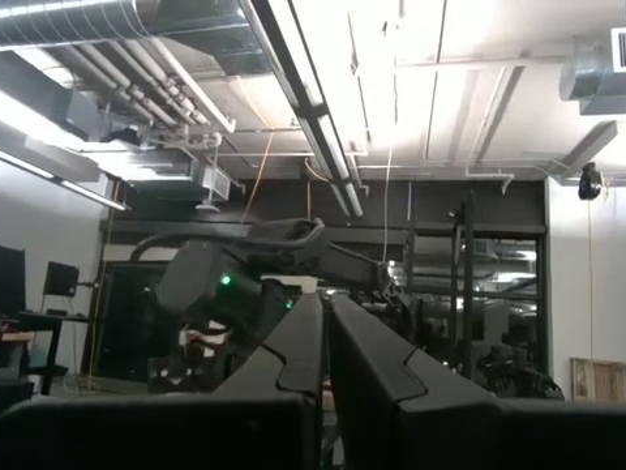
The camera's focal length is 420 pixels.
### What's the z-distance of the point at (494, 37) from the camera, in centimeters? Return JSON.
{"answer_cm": 259.7}

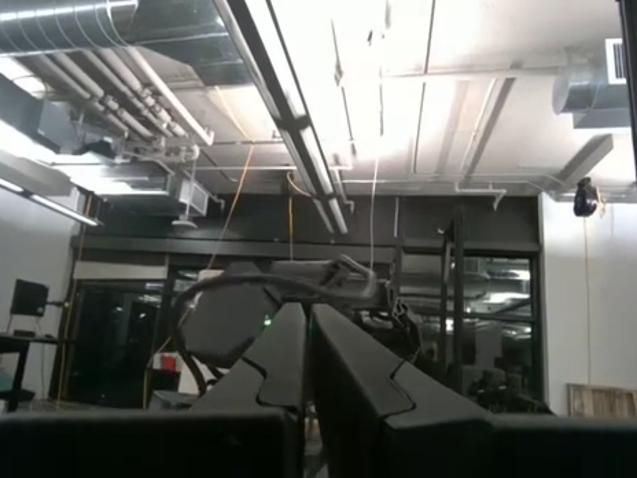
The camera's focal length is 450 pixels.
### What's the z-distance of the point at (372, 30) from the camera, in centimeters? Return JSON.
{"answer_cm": 245.9}

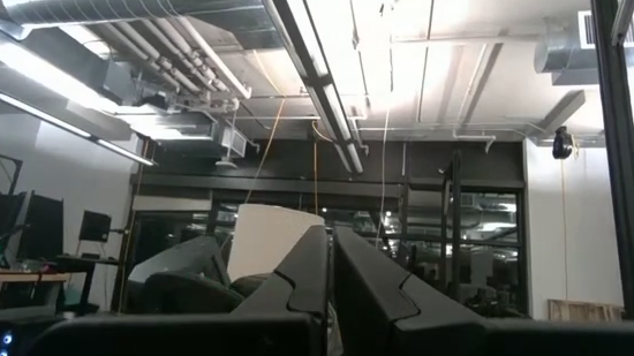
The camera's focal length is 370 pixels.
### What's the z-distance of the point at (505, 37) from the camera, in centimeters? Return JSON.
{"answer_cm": 273.3}

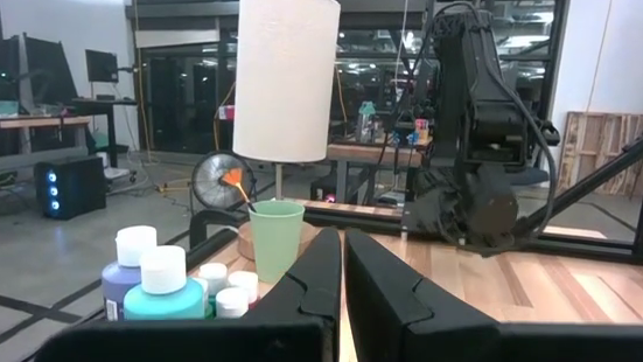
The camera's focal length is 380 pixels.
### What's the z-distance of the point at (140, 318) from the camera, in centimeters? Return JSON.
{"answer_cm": 23.3}

